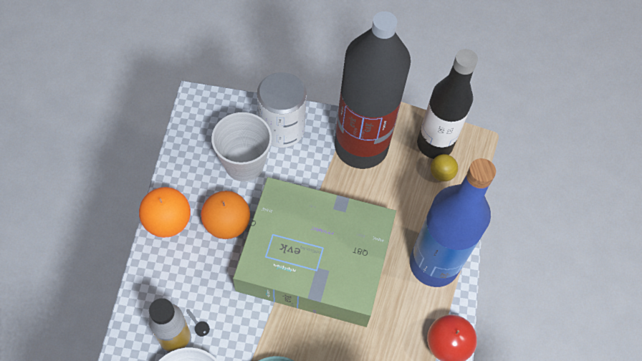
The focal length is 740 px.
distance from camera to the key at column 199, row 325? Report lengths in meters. 1.047
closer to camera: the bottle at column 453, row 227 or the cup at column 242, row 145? bottle
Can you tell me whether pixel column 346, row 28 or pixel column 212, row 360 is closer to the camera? pixel column 212, row 360
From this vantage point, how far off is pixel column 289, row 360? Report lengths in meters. 1.005
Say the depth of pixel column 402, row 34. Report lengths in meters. 2.387
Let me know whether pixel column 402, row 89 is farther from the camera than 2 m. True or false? false
